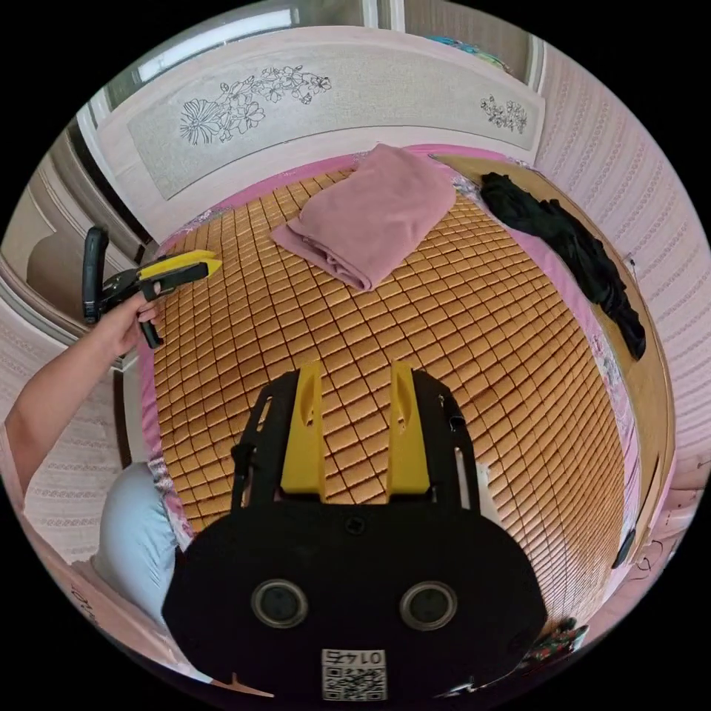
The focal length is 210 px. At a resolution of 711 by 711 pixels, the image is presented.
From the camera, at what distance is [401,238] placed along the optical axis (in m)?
0.172

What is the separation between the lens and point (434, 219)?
7.18 inches
